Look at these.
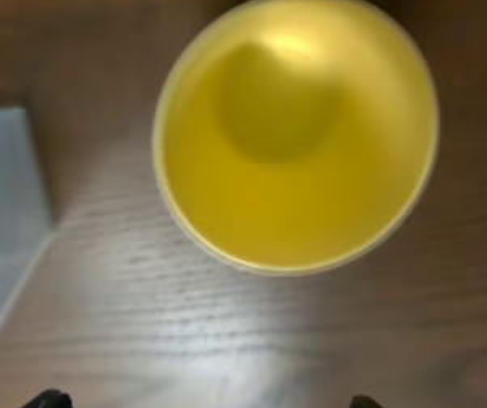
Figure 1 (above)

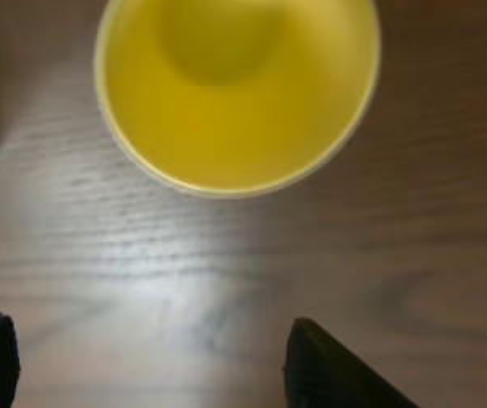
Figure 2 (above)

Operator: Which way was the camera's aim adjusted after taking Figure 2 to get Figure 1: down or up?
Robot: up
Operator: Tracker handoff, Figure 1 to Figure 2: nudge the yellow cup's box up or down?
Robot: up
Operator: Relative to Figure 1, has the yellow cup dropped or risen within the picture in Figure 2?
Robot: risen
